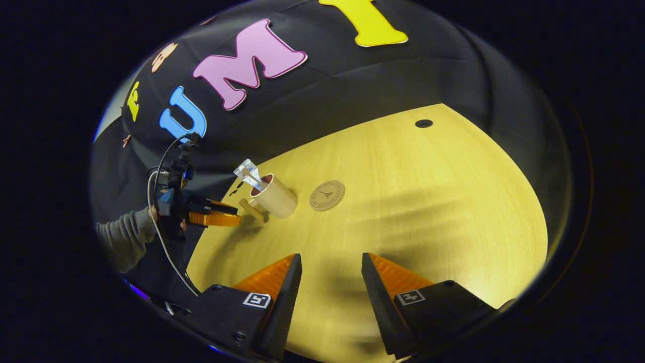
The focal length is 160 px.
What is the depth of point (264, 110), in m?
0.501
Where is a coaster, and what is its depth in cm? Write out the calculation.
Position in the image: (328, 194)
Endpoints: (309, 204), (344, 187)
Span in pixels = √((344 - 309)² + (204 - 187)²) = 39 px
Physical span ≈ 9.2 cm
Depth = focal length × physical span / span in pixels = 160 × 9.2 / 39 = 37.7 cm
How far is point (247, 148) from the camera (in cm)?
67.4
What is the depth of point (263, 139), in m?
0.628
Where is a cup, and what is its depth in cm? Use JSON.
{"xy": [276, 198], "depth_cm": 35.4}
